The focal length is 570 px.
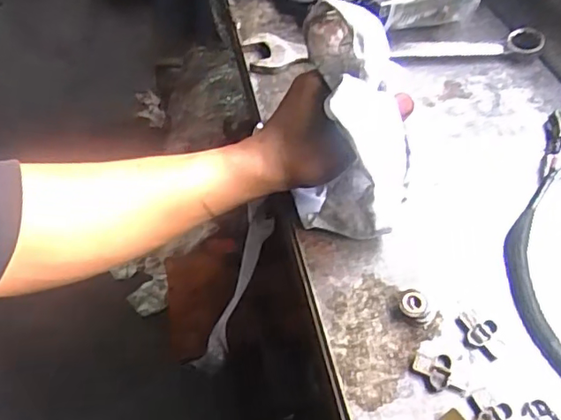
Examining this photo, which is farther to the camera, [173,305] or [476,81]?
[173,305]

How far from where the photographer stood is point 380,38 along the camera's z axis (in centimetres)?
37.1

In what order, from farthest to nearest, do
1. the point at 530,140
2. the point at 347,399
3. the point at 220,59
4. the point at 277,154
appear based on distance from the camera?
the point at 220,59 > the point at 530,140 > the point at 277,154 > the point at 347,399

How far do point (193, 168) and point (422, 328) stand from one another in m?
0.188

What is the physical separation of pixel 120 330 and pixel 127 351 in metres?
0.057

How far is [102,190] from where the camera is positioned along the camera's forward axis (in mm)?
366

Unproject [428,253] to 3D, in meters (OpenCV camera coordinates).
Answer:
(0.107, 0.032, 0.417)

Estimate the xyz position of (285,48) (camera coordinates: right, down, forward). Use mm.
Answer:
(5, -146, 515)

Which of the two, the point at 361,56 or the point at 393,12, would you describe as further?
the point at 393,12

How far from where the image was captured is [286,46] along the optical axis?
0.516 metres

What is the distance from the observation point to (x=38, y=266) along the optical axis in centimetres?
34.8

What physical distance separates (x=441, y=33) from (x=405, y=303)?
0.979ft

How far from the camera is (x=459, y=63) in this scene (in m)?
0.527

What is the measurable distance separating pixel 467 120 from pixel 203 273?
23.90 inches

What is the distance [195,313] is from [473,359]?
0.660 m

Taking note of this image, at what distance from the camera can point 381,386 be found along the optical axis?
362mm

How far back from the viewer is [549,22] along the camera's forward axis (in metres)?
0.565

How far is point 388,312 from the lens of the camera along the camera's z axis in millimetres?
390

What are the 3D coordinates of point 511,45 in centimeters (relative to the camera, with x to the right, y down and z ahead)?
(21.5, -15.3, 53.2)

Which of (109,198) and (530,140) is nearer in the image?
(109,198)

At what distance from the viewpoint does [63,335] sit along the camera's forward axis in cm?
137.5

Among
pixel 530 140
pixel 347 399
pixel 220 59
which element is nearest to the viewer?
pixel 347 399

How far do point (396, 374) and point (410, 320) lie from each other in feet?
0.125
